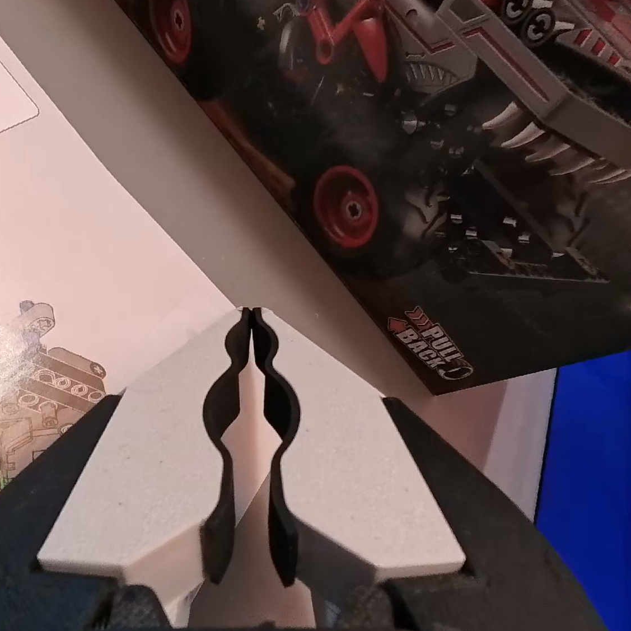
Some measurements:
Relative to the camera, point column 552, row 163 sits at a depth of 152 mm.
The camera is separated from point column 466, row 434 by 236 mm.
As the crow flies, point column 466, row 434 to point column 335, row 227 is 125 mm.
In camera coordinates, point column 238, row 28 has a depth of 165 mm.
